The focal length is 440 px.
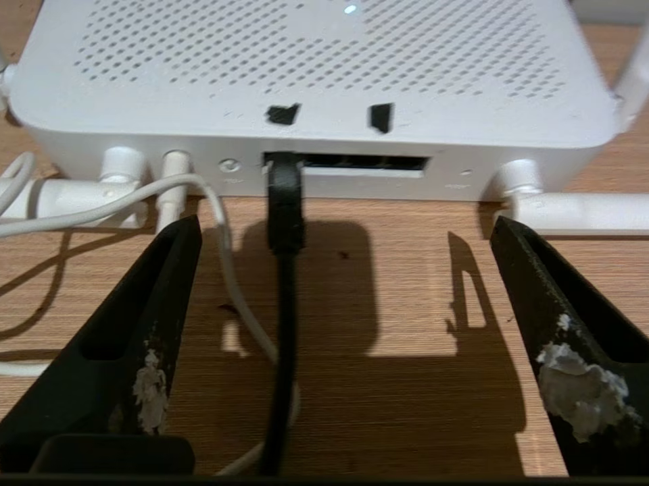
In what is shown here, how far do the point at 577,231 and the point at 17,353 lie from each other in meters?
0.176

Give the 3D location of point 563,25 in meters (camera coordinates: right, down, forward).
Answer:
(0.085, -0.077, 0.159)

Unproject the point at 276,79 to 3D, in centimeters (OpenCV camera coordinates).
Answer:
(-1.5, -5.1, 13.7)

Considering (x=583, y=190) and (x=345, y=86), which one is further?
(x=583, y=190)

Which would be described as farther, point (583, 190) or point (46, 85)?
point (583, 190)

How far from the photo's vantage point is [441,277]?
0.147m

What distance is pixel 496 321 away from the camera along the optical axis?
14.0 centimetres

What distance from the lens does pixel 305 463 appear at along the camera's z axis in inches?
4.57

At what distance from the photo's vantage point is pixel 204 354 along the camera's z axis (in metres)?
0.127

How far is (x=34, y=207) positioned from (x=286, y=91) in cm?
8.0

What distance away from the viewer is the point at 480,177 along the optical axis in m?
0.149

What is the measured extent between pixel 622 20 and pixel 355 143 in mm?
201

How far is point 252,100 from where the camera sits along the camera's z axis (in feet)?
0.436

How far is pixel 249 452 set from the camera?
0.114 meters

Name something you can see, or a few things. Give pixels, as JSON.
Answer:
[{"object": "white cord", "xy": [80, 215]}, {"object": "ethernet cable", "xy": [284, 303]}]

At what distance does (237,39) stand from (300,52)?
0.070 feet

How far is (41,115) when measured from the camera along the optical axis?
0.124m
